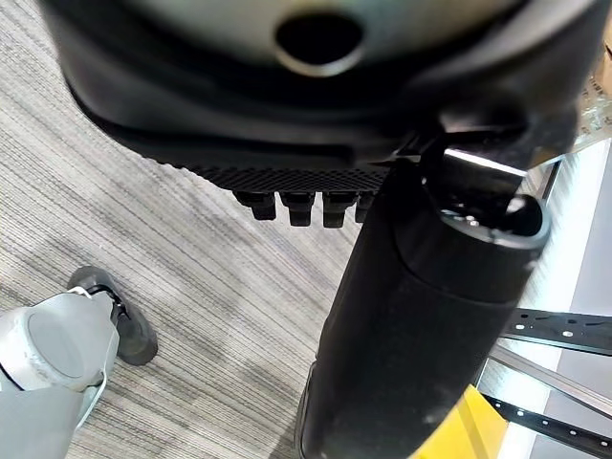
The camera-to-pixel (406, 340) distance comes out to 6 centimeters.
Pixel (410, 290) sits 6 centimeters from the camera.
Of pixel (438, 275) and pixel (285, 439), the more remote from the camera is pixel (285, 439).
